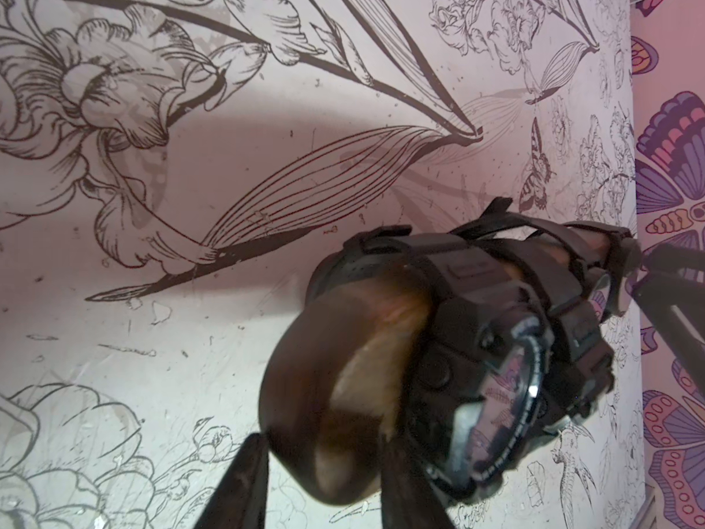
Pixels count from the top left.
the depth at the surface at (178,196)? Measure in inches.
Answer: 5.6in
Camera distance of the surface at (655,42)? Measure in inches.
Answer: 24.2in
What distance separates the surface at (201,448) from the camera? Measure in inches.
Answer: 6.0in
